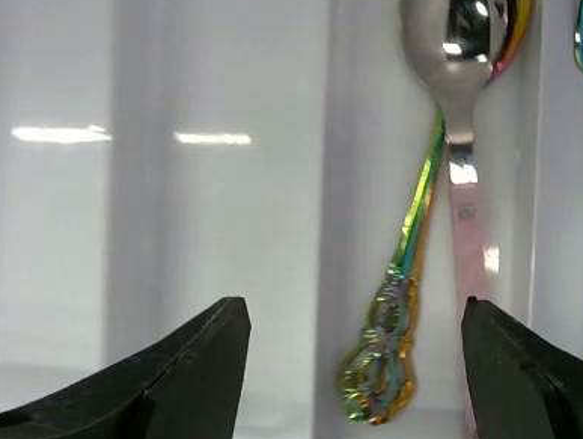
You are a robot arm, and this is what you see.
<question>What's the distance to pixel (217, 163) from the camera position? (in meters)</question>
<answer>Approximately 0.260 m.</answer>
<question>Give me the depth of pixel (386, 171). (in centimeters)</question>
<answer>About 24.8 cm.</answer>
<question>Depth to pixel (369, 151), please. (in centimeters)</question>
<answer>It's about 24.9 cm away.</answer>
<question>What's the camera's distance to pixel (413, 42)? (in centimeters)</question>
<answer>Approximately 22.6 cm.</answer>
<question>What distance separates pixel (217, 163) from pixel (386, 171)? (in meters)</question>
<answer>~0.072 m</answer>
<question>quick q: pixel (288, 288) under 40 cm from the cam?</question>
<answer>yes</answer>
